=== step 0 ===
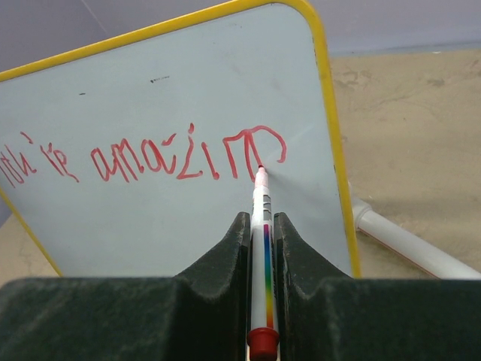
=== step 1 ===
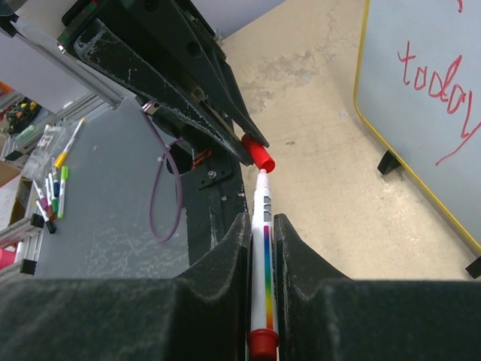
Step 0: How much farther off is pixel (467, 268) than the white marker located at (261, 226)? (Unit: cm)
about 12.7 cm
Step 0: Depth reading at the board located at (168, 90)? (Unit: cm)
about 20.8 cm
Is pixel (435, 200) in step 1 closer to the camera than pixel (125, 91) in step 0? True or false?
false
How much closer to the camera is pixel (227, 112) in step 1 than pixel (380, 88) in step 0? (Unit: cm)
24.7 cm
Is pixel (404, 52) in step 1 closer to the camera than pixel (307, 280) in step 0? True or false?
false
